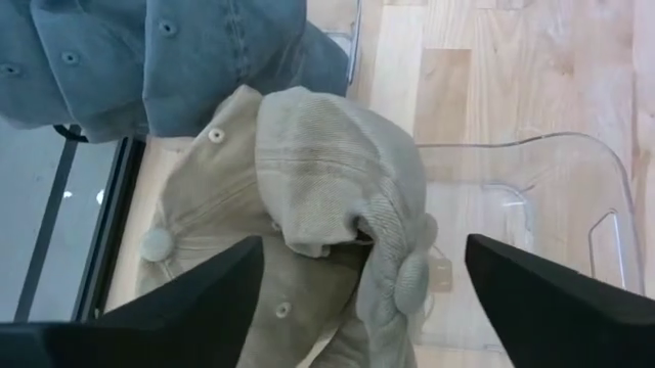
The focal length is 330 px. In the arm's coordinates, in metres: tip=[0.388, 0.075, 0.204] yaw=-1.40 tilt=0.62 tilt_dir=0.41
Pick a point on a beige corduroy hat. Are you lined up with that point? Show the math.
Beige corduroy hat: pixel (328, 153)
Spot straight below the gripper: (360, 245)
Offset right in the image ≈ -0.011 m
Offset up in the image ≈ 0.034 m
Image right, in the arm's axes = (cos(yaw), sin(yaw)) = (cos(-1.40), sin(-1.40)) = (0.170, -0.985)
Image up, in the arm's axes = (-sin(yaw), cos(yaw)) = (0.985, 0.170)
Move = offset right × image right + offset up × image up = -0.011 × (0.170, -0.985) + 0.034 × (0.985, 0.170) = (0.032, 0.017) m
Target = tip + move = (0.388, 0.075) + (0.032, 0.017) = (0.420, 0.092) m
Length of the move = √(0.032² + 0.017²) = 0.036 m
Lined up (within 0.02 m)? 0.036 ≥ 0.02, so no
